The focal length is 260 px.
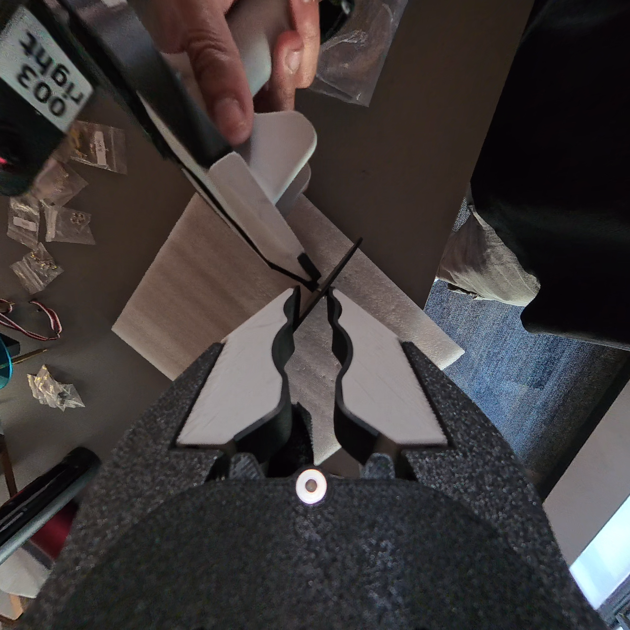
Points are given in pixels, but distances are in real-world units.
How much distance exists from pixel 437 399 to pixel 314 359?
23.2cm

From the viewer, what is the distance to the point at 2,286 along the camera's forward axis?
34.8 cm

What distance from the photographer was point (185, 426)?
66 millimetres

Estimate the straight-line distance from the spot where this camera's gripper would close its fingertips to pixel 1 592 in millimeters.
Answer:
1873

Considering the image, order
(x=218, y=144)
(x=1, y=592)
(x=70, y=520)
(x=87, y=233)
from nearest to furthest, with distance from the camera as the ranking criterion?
(x=218, y=144), (x=87, y=233), (x=70, y=520), (x=1, y=592)

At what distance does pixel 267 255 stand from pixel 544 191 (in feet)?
0.98

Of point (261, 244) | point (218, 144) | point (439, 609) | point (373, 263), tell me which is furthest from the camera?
point (373, 263)

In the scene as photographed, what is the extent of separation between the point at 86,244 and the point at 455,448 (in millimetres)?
405

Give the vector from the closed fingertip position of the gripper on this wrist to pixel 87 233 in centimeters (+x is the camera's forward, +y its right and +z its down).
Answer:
(15.0, -26.0, -7.8)

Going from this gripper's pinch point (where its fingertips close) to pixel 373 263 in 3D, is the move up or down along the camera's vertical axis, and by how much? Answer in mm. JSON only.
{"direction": "up", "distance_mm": 37}

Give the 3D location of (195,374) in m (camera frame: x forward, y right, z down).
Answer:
(0.082, -0.037, 0.018)

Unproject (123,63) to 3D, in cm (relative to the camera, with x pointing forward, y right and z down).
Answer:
(9.0, -6.5, -8.6)

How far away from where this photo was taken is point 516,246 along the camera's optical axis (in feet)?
1.17

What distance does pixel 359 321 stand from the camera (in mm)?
106

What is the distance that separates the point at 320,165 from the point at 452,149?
0.370 feet

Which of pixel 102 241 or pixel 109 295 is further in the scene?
pixel 109 295

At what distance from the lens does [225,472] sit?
0.06 meters

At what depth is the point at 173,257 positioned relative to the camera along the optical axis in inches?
11.52

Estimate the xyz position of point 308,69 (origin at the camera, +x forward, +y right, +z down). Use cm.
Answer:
(15.1, -0.4, -14.0)

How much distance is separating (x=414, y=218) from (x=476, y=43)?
129 mm

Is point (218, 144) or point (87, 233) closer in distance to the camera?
point (218, 144)

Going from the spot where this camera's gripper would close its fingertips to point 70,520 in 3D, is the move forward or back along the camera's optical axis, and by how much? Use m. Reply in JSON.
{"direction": "forward", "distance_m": 0.292}

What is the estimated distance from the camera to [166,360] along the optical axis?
336 millimetres

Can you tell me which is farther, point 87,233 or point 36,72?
point 87,233

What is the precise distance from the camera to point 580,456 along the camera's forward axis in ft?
4.40

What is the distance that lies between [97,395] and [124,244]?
23.2 centimetres

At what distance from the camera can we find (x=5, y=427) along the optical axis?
1.436 ft
